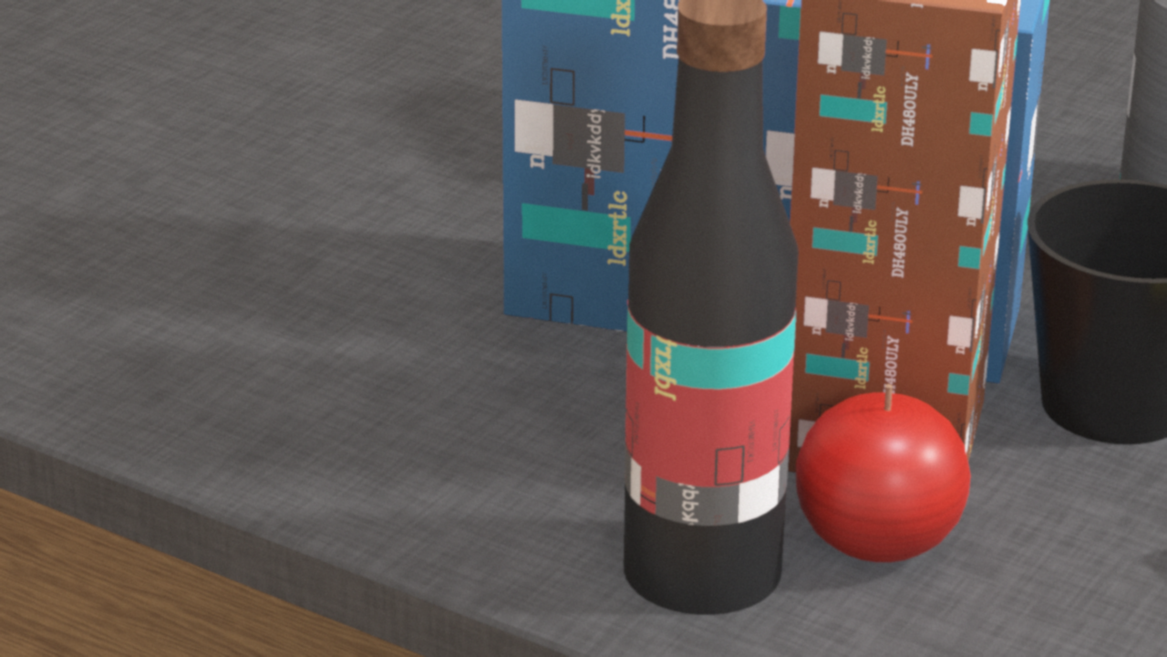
Along the camera's viewing axis, the bottle at (710, 336) is 39.8 in out.
Pixel (742, 336) lies at roughly 39.9 in from the camera.
The estimated depth of pixel (490, 69) from the camera is 58.0 in.
Relative to the camera, pixel (1026, 282) sits at a depth of 50.7 in.
From the viewpoint of this photo, pixel (772, 531) is 42.1 in away.
Pixel (810, 271) is at a depth of 43.6 in.
In this image, the depth of pixel (1080, 125) is roughly 56.0 in.
The estimated depth of pixel (1057, 399) from the camera is 46.4 in.
